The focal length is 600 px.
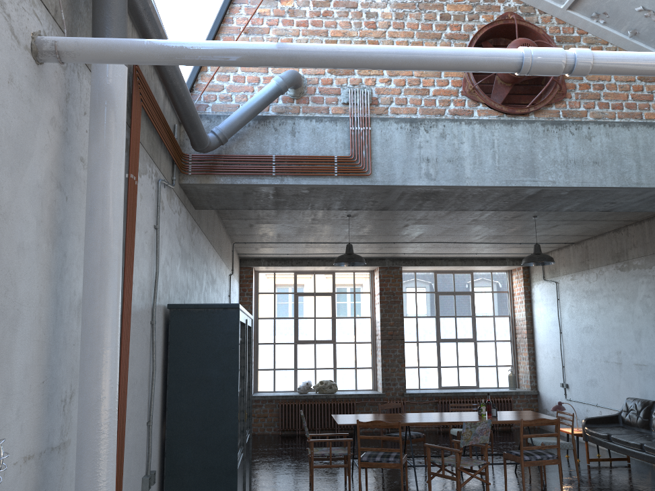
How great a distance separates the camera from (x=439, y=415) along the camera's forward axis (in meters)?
8.86

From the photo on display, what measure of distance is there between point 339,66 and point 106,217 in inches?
43.6

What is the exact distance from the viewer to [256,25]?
5.84 m

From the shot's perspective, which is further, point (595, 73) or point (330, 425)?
point (330, 425)

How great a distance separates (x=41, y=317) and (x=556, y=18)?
5.76 metres

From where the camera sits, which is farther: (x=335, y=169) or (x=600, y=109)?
(x=600, y=109)

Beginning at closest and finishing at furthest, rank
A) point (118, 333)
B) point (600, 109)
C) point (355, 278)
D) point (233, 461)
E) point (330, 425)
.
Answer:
point (118, 333)
point (233, 461)
point (600, 109)
point (330, 425)
point (355, 278)

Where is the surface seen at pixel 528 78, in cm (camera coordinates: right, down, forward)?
(205, -171, 610)

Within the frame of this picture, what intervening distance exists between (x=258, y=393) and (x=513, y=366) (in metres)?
6.17

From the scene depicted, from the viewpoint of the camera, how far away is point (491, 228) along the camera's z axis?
10354mm

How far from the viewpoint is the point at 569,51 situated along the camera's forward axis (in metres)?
2.41

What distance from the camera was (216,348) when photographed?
4700 millimetres

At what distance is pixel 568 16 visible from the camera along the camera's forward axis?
601 centimetres

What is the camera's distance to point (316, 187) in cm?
562

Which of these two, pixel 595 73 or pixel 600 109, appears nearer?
pixel 595 73

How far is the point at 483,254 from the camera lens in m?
13.5

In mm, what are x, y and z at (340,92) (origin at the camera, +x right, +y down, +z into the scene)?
(125, -1491, 5798)

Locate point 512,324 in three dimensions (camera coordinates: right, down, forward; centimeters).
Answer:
(455, 194, 1469)

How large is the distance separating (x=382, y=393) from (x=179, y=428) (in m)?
9.42

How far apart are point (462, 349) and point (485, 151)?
967 centimetres

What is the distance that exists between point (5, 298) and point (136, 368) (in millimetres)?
1964

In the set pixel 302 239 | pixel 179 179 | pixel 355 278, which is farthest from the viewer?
pixel 355 278

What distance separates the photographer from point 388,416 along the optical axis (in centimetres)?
885
